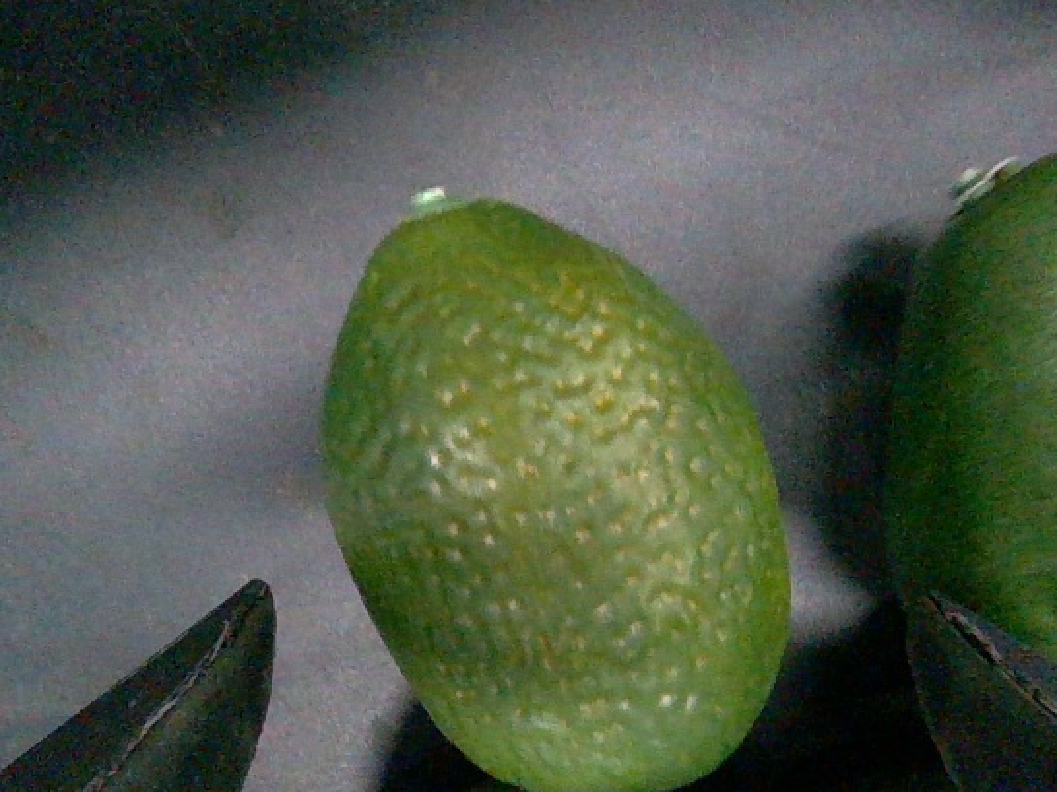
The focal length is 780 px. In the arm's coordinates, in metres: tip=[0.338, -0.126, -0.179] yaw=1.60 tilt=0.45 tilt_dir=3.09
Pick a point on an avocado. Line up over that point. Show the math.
Avocado: pixel (559, 494)
Going straight down, the gripper lands at: (588, 615)
Error right in the image ~ -0.006 m
Error up in the image ~ 0.019 m
Image right, in the arm's axes = (cos(yaw), sin(yaw)) = (cos(1.60), sin(1.60)) = (-0.029, 1.000)
Image up, in the arm's axes = (-sin(yaw), cos(yaw)) = (-1.000, -0.029)
Move = error right * image right + error up * image up = -0.006 * (-0.029, 1.000) + 0.019 * (-1.000, -0.029) = (-0.019, -0.007) m
Target = tip + move = (0.338, -0.126) + (-0.019, -0.007) = (0.319, -0.133) m
Length of the move = sqrt((-0.019)**2 + (-0.007)**2) = 0.02025 m
Already lined up (within 0.02 m)? 0.02025 >= 0.02, so no
